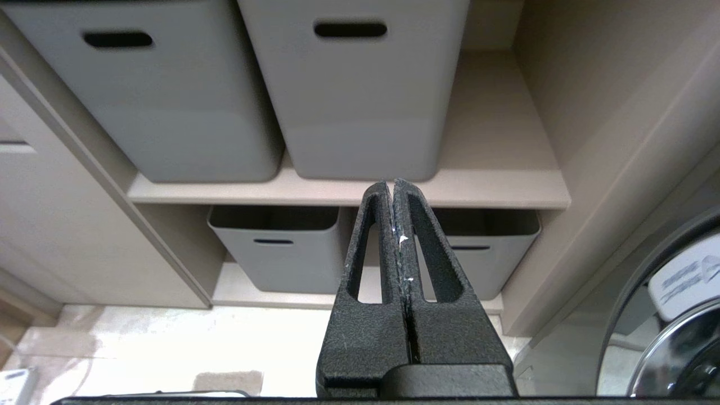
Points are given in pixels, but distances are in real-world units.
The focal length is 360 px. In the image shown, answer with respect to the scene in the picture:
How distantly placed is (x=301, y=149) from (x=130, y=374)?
0.736 m

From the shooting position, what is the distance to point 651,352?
383 millimetres

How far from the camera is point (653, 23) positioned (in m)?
0.403

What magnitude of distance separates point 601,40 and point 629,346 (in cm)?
40.3

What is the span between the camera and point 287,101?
47.4cm

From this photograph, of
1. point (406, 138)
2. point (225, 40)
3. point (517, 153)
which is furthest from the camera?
point (517, 153)

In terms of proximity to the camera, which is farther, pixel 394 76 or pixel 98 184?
pixel 98 184

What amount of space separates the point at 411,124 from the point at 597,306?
0.381 meters

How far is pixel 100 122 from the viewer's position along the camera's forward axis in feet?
1.651

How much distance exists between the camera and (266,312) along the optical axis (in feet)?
3.087

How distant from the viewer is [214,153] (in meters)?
0.550

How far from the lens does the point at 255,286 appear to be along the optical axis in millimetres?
919

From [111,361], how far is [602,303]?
104.8cm

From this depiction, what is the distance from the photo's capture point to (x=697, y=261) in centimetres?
32.8

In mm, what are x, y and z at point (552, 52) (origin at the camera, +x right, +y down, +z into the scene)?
(343, -274, 642)

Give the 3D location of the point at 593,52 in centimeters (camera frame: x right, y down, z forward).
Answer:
(33.7, -22.1, 51.6)

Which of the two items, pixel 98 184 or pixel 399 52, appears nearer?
pixel 399 52

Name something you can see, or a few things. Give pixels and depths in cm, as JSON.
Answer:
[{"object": "grey plastic tubs", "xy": [360, 85], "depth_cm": 44.3}]
